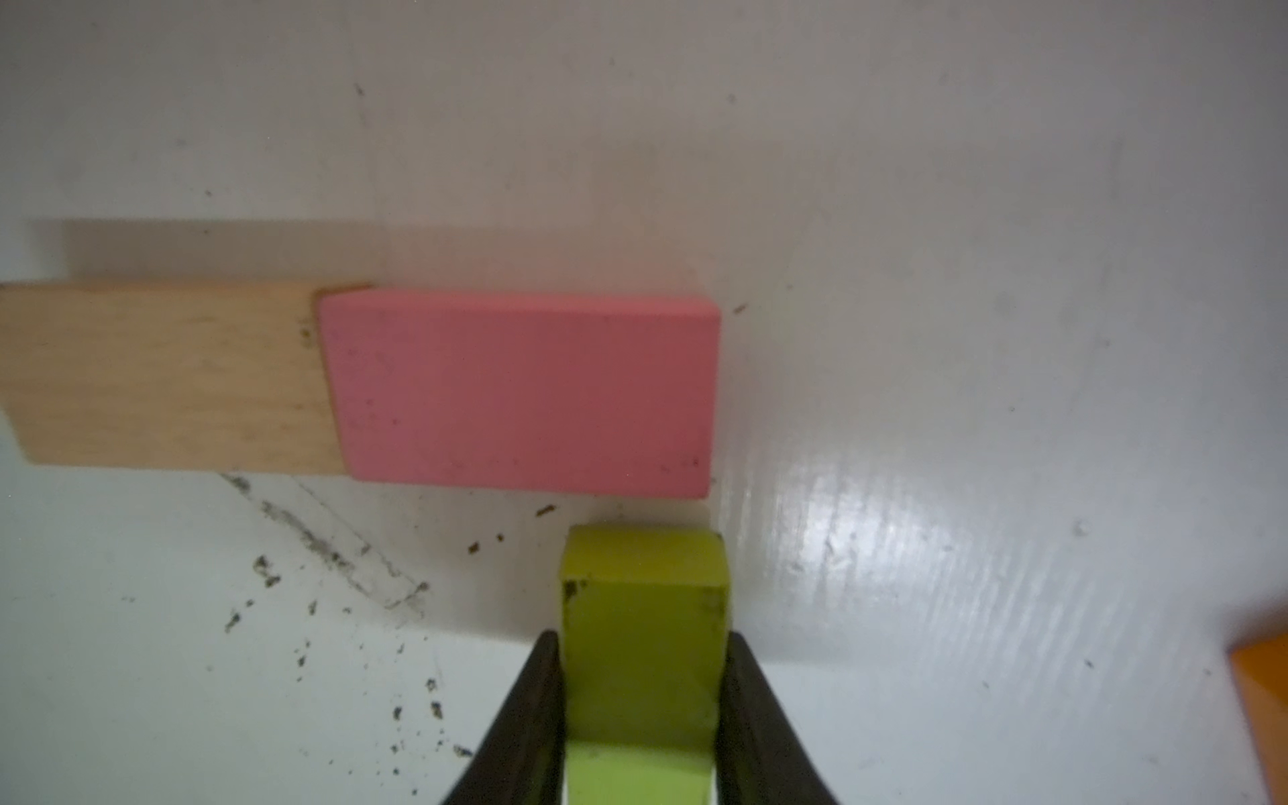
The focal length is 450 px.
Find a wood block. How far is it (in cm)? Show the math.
Position in the image: (161, 377)
Edge pixels: (173, 283), (173, 469)
Size in the image = 469 − 283 = 186 px
Real size ≈ 3.1 cm
Distance = focal length × real size / size in the image = 450 × 3.1 / 186 = 7.5 cm
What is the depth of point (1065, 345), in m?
0.073
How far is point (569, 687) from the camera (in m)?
0.080
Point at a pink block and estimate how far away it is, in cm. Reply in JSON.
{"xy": [523, 396], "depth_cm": 6.8}
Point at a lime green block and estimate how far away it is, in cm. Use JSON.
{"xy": [645, 593], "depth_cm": 7.5}
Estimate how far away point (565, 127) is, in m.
0.069
